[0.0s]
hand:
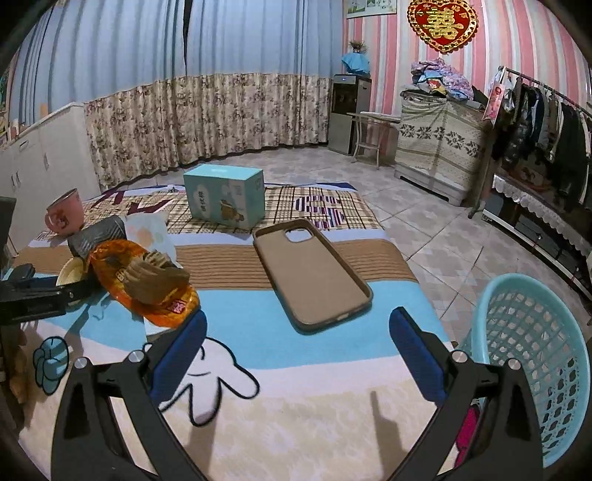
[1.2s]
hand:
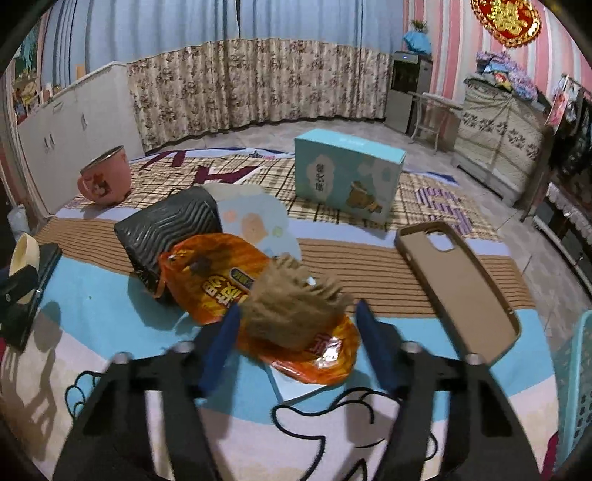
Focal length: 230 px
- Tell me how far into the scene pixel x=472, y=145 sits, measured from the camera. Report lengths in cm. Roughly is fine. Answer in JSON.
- {"value_cm": 137}
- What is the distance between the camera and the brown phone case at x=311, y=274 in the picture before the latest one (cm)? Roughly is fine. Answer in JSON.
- {"value_cm": 22}
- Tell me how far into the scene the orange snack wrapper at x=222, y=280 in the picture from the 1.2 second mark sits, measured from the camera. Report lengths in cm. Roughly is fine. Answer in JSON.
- {"value_cm": 15}
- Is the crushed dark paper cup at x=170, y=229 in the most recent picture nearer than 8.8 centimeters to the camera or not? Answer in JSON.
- {"value": false}
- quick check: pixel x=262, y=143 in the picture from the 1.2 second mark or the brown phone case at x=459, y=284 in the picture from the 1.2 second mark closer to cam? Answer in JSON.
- {"value": "brown phone case at x=459, y=284 in the picture from the 1.2 second mark"}
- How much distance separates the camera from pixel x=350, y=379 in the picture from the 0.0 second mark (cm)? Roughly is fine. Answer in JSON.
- {"value_cm": 14}
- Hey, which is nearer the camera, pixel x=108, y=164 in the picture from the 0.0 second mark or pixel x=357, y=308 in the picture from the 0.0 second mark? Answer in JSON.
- {"value": "pixel x=357, y=308 in the picture from the 0.0 second mark"}
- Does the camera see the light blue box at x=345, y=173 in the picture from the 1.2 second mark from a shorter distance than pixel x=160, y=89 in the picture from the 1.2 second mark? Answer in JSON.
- {"value": true}
